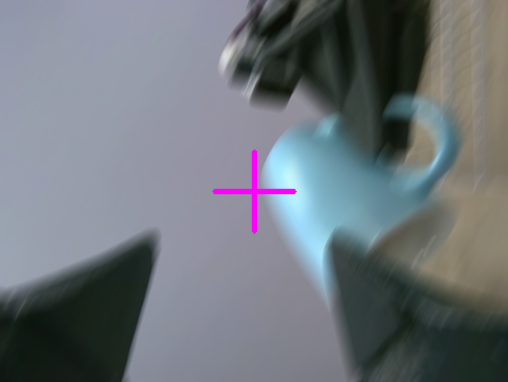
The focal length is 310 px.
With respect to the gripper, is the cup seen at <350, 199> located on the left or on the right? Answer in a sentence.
Horizontally, the cup seen at <350, 199> is offset from the gripper to the right.
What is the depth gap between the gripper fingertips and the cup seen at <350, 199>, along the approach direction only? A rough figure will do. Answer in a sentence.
The along-axis distance from the fingertips to the cup seen at <350, 199> works out to 0.02 meters.
